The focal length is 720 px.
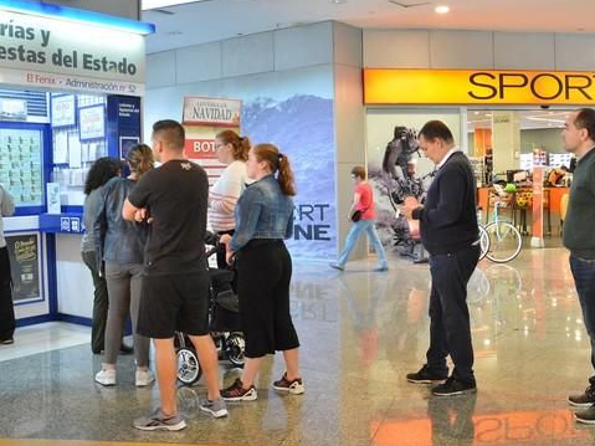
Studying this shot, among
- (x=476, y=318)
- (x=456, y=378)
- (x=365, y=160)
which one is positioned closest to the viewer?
(x=456, y=378)

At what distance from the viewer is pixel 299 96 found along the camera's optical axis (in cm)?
1114

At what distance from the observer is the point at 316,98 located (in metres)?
11.0

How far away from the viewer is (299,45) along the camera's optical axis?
11.1 meters

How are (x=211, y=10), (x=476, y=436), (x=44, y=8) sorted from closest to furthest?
(x=476, y=436), (x=44, y=8), (x=211, y=10)

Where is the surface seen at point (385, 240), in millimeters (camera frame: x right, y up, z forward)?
(1399, -274, 11487)

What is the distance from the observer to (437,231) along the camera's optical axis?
4.14 m

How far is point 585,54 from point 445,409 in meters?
10.0

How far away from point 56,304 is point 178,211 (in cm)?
347

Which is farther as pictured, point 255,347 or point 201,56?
point 201,56

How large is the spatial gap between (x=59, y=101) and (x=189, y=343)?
288 cm

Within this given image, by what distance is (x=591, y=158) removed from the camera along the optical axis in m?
3.64

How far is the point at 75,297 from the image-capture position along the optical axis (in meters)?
6.45

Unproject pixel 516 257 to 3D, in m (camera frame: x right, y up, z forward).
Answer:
(3.34, -0.53, 11.09)

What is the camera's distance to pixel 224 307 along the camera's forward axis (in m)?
4.50

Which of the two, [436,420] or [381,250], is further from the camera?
[381,250]

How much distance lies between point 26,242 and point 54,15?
211 centimetres

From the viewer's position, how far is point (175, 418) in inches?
150

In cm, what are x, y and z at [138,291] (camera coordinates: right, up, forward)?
(-99, -43, 453)

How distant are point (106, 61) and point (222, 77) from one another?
6.40 m

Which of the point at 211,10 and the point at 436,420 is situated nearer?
the point at 436,420

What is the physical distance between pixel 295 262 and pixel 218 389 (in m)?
7.17

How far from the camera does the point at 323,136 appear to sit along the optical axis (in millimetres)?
10974
